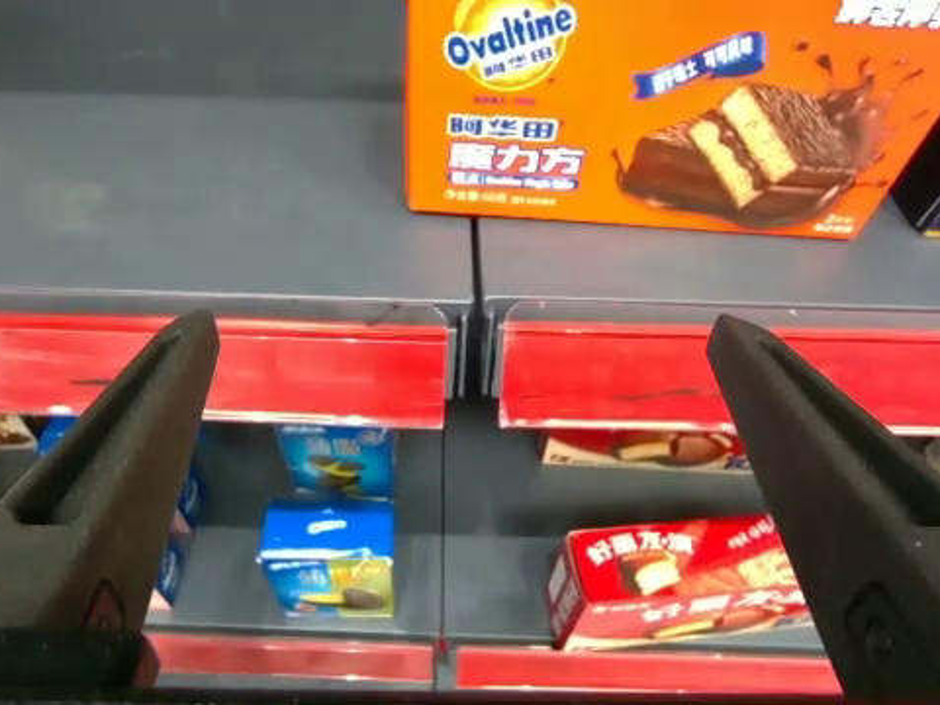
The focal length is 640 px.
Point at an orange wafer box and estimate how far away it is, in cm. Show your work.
Position in the image: (680, 108)
Edge pixels: (406, 119), (937, 119)
Size in pixels = 937 − 406 = 531 px
Physical size ≈ 17.5 cm
Depth = focal length × physical size / size in pixels = 640 × 17.5 / 531 = 21.1 cm
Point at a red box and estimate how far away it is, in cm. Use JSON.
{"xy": [680, 578], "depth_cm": 47.6}
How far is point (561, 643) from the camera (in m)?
0.530
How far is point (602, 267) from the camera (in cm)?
24.0
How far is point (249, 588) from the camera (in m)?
0.564
